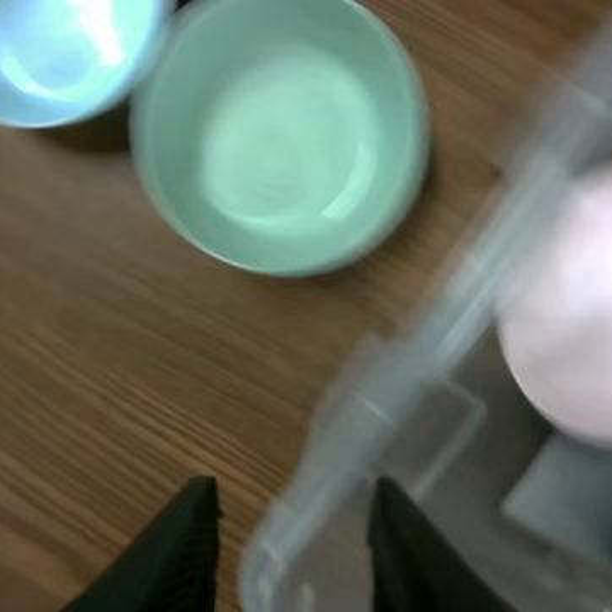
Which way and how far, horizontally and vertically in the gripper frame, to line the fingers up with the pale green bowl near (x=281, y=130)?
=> left by 0.9 cm, up by 3.1 cm
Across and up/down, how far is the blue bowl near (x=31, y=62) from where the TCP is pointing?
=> left by 13.5 cm, up by 6.2 cm
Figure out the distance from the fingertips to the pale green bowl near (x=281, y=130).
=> 21.8 cm
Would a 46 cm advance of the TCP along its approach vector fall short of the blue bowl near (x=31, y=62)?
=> no
